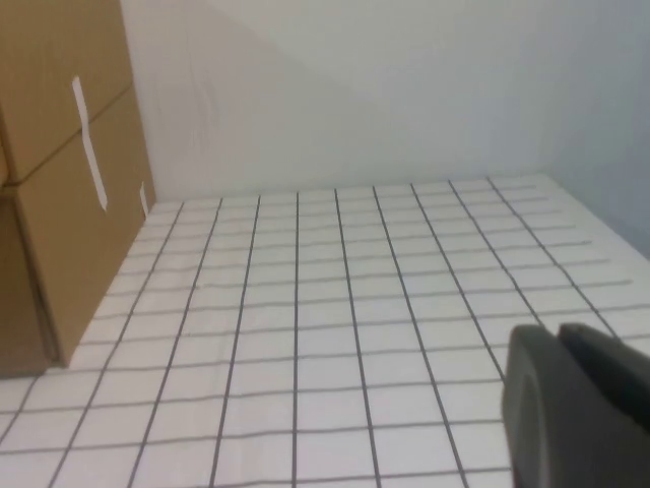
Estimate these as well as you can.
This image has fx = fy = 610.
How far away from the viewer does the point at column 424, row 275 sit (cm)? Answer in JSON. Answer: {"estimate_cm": 55.7}
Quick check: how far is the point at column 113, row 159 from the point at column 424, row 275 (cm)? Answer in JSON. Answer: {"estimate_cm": 32.0}
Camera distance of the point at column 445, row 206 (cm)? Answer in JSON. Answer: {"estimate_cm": 69.6}
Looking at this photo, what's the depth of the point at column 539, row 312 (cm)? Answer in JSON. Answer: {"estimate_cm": 49.1}
